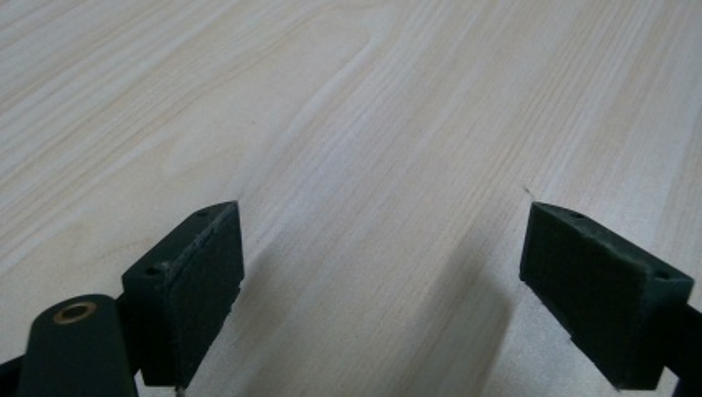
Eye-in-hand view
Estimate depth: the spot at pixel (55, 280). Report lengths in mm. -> 106 millimetres
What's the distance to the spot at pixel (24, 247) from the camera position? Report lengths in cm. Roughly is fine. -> 11 centimetres
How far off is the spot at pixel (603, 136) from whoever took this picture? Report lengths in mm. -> 132 millimetres
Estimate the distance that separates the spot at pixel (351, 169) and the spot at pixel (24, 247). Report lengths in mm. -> 105 millimetres
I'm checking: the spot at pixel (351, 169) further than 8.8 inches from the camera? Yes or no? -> no
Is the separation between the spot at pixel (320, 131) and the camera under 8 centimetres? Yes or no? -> no
